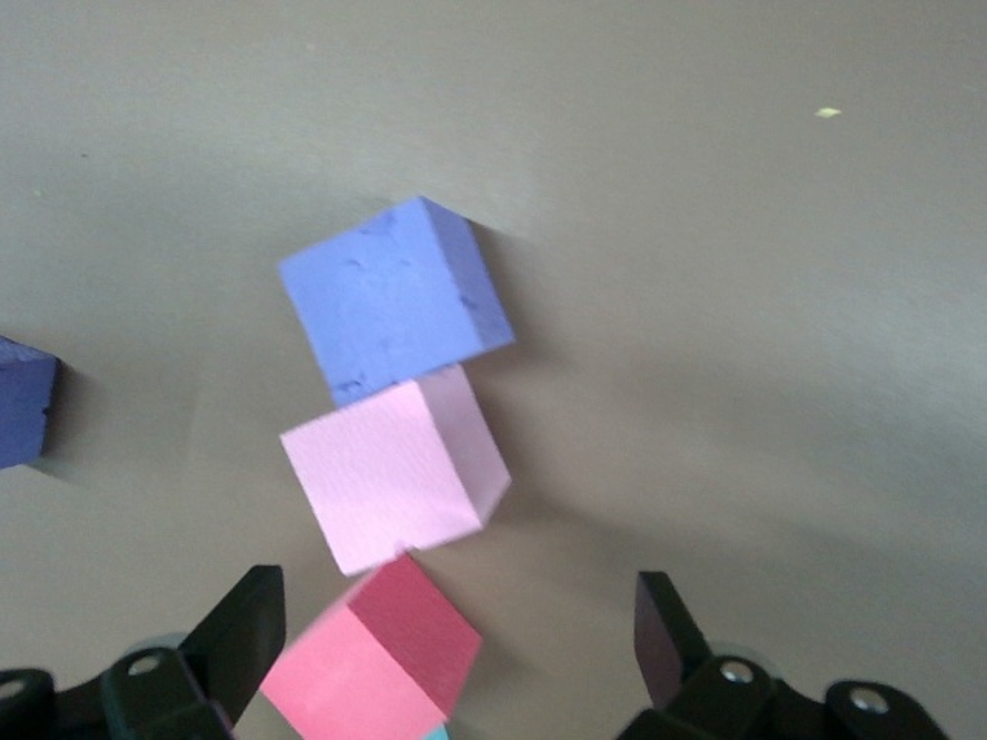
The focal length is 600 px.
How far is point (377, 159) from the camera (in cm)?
26.6
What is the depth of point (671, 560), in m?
0.267
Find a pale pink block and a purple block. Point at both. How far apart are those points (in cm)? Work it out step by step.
Pale pink block: at (394, 475), depth ≈ 22.0 cm
Purple block: at (394, 301), depth ≈ 21.3 cm
Gap across the image ≈ 6.3 cm
Depth gap = 22.0 − 21.3 = 0.7 cm
Straight-line distance = √(gap across the image² + depth gap²) = √(6.3² + 0.7²) = 6.3 cm
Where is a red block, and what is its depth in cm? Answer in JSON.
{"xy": [370, 662], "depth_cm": 23.7}
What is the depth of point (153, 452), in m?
0.310
